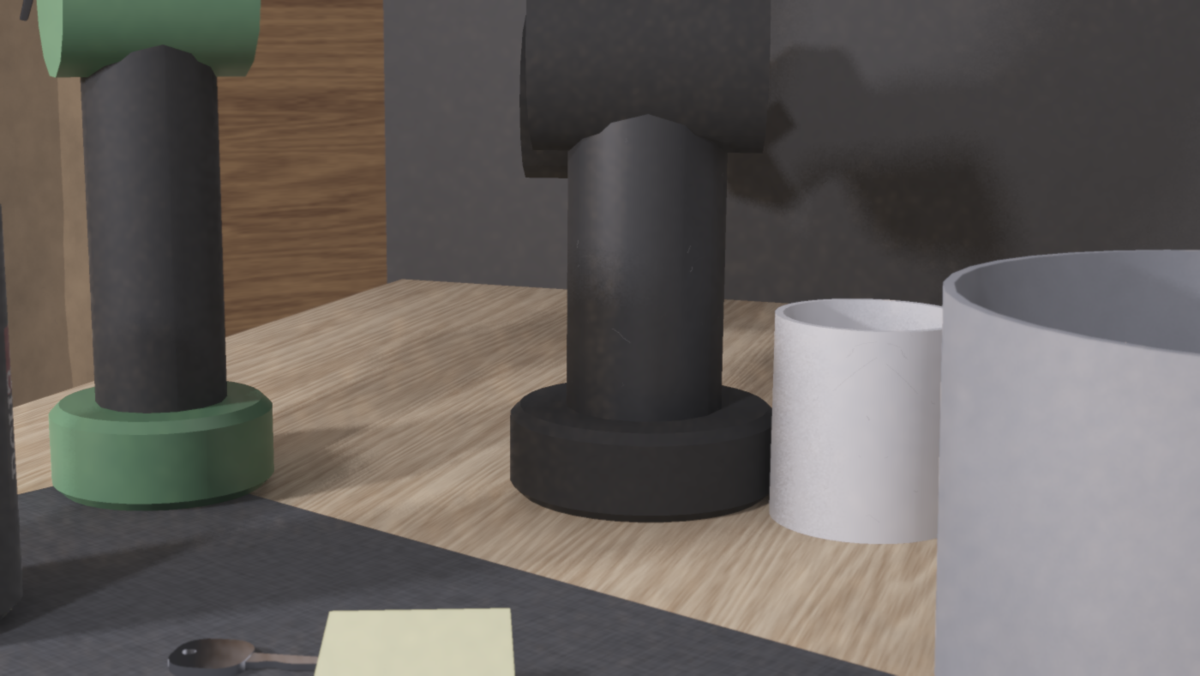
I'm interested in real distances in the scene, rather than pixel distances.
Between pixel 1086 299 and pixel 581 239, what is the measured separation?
201mm

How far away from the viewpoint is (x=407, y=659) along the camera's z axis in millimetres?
410

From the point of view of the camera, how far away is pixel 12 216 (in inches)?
48.77

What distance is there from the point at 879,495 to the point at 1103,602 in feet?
0.72

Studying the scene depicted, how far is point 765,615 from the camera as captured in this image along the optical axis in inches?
21.13

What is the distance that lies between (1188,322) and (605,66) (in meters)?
0.22

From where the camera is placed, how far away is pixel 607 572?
577mm

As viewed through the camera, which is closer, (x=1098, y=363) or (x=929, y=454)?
(x=1098, y=363)

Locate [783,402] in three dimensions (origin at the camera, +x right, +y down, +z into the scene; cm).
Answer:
(6.9, 2.4, 62.6)

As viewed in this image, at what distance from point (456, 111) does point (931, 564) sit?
683 mm

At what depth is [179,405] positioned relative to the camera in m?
0.65

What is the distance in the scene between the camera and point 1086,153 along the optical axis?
3.476 ft

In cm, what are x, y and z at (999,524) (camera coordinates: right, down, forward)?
(10.0, 4.7, 41.7)

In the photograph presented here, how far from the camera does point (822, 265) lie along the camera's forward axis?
1.13 meters

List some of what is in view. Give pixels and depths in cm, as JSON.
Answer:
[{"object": "key", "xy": [230, 659], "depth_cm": 48.2}]

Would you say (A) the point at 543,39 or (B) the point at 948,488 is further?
(A) the point at 543,39

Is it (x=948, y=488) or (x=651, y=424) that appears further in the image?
(x=651, y=424)

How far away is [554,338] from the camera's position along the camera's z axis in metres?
1.00
